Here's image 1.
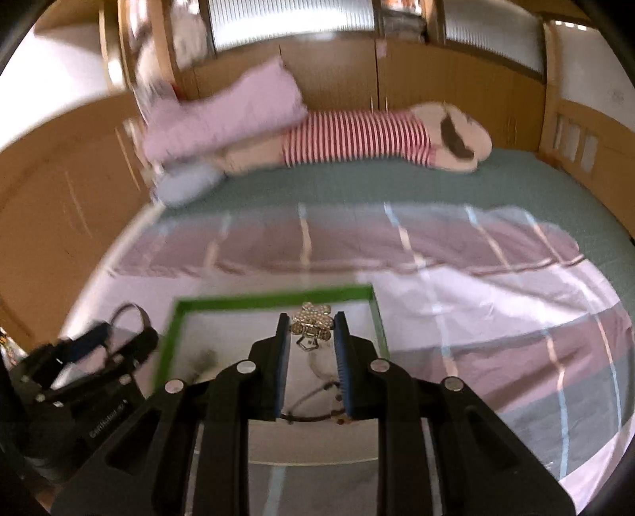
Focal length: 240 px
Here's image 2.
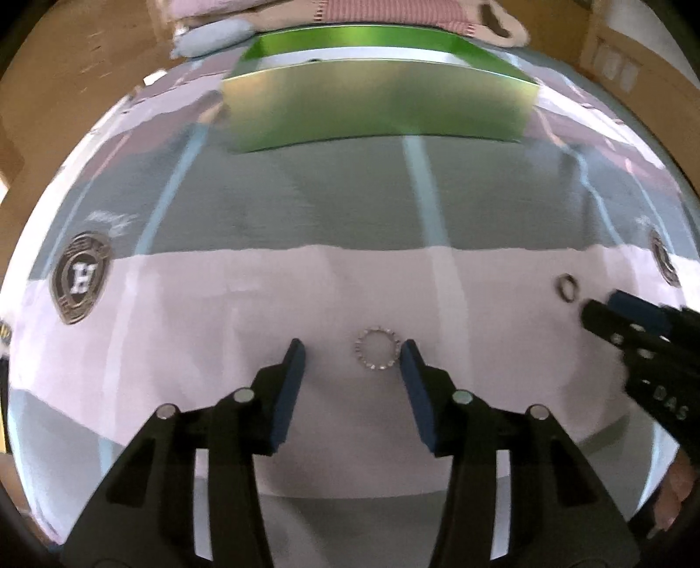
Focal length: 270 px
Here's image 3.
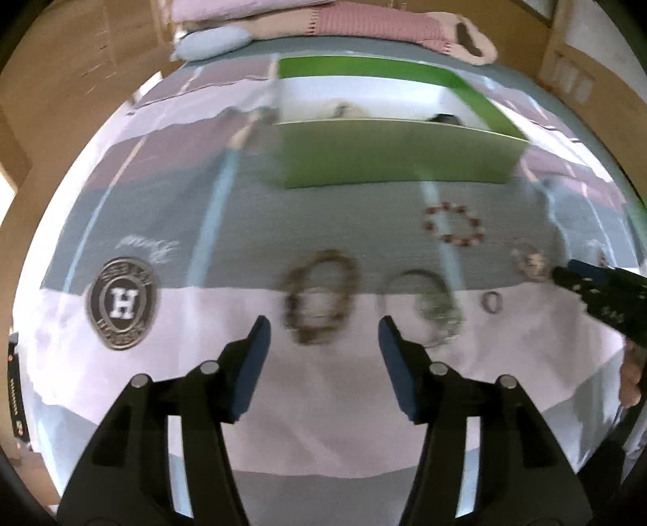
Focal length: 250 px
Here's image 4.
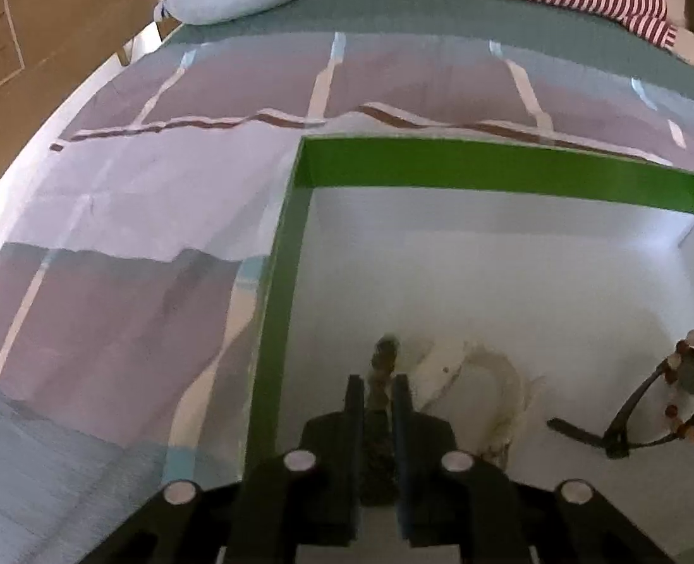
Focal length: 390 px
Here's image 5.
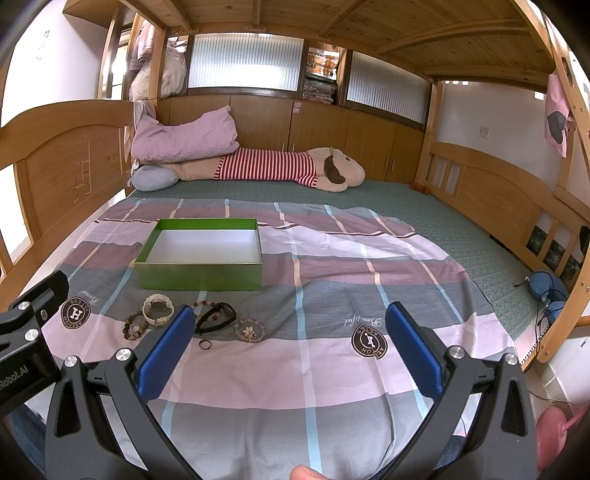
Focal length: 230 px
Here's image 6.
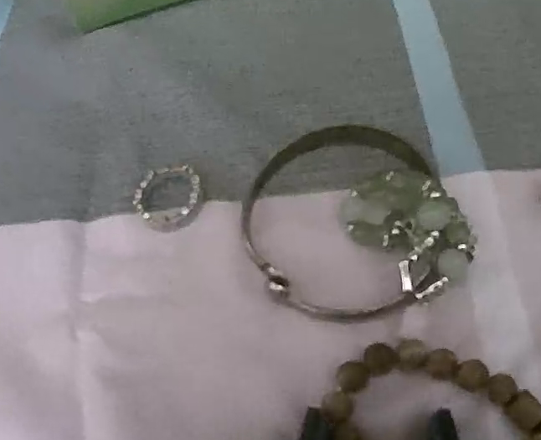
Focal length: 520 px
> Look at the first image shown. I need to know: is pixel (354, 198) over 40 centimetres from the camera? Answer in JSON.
{"answer": true}
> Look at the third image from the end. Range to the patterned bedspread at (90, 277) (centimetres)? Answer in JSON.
{"answer_cm": 23.5}
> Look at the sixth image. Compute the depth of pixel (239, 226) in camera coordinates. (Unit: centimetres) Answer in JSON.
{"answer_cm": 14.9}
